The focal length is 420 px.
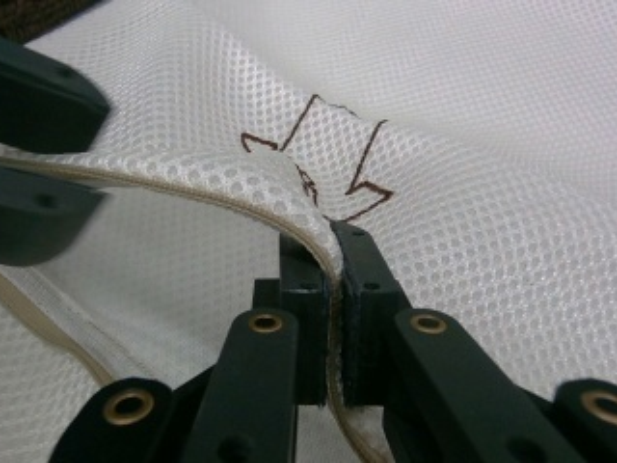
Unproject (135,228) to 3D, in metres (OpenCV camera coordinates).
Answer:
(-0.059, -0.001, 0.141)

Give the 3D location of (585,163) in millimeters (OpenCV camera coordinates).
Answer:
(111, -27, 173)

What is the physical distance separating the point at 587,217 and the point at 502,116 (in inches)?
2.44

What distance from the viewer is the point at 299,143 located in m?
0.168

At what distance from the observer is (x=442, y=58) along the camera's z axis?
0.207m

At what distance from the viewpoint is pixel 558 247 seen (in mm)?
141

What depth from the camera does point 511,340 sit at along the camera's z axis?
13.0 centimetres

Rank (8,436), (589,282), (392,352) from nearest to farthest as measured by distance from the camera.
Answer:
1. (392,352)
2. (8,436)
3. (589,282)

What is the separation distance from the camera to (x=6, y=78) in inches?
3.50

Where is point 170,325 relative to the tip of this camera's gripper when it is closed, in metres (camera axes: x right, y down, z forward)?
(-0.046, 0.023, 0.016)

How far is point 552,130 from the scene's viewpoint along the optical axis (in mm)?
183

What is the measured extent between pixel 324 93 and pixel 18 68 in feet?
0.408

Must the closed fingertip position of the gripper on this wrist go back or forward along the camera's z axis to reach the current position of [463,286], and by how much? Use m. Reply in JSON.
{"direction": "forward", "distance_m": 0.025}

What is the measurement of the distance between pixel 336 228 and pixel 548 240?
0.266 ft

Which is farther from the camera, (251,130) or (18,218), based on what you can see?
(251,130)

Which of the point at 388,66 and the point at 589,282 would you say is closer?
the point at 589,282

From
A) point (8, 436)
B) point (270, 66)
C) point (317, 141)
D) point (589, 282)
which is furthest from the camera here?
point (270, 66)

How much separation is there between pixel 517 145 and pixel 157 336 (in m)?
0.157

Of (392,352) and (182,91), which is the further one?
(182,91)

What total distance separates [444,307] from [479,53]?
0.145 meters

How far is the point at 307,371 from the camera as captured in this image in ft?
0.253

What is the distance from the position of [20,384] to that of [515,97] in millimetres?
215

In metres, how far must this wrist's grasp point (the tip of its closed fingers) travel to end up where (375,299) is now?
0.039

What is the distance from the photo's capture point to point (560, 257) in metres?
0.140

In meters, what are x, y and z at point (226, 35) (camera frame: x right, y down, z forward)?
(-0.039, -0.092, 0.195)

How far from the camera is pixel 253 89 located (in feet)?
0.592

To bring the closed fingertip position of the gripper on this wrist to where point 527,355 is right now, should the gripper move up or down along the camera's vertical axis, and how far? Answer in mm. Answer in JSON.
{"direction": "down", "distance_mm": 29}
